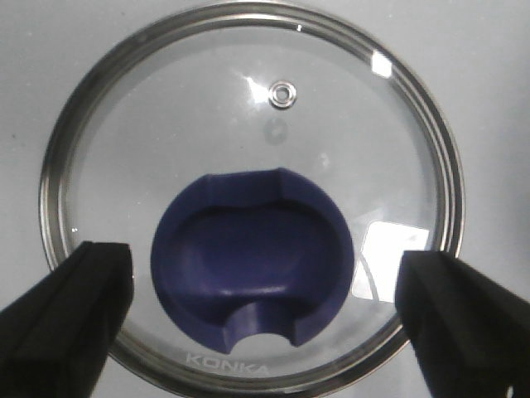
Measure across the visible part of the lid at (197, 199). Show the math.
Real size ≈ 18.1 cm
Opposite edges: (40, 199), (461, 199)
Size in pixels = 461 − 40 = 421 px
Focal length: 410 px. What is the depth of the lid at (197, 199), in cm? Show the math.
Depth = focal length × real size ÷ size in pixels = 410 × 18.1 ÷ 421 = 17.6 cm
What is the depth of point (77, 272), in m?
0.090
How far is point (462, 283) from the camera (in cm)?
9.0
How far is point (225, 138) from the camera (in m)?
0.174
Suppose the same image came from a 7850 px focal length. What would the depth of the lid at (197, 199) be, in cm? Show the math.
Depth = focal length × real size ÷ size in pixels = 7850 × 18.1 ÷ 421 = 337.5 cm
